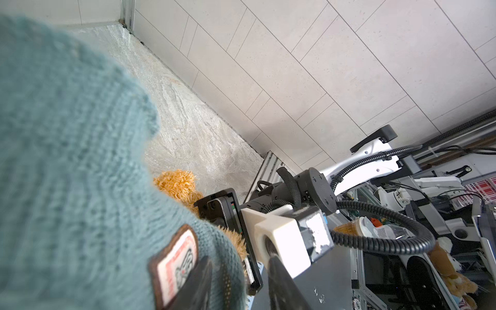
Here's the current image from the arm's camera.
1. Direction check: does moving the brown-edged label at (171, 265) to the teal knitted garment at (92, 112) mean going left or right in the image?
left
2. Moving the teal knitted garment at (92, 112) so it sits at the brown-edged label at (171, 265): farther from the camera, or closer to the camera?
farther
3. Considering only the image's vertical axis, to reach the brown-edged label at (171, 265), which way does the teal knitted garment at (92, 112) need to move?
down
